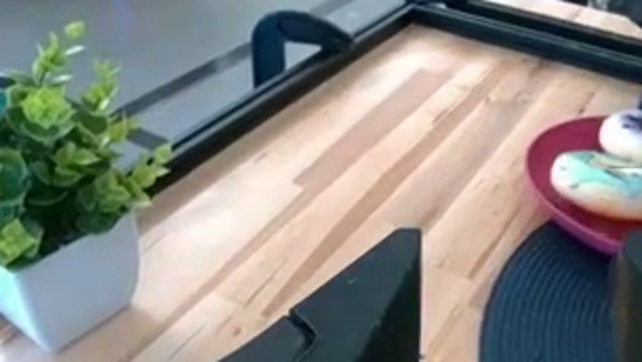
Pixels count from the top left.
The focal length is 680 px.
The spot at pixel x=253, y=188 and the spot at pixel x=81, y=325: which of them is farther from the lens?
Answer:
spot at pixel x=253, y=188
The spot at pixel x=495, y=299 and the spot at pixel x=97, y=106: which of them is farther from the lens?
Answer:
spot at pixel x=495, y=299
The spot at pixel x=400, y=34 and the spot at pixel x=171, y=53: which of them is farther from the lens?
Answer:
spot at pixel x=171, y=53
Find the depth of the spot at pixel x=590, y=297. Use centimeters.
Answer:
42.5
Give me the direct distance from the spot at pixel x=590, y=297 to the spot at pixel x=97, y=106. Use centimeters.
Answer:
31.1
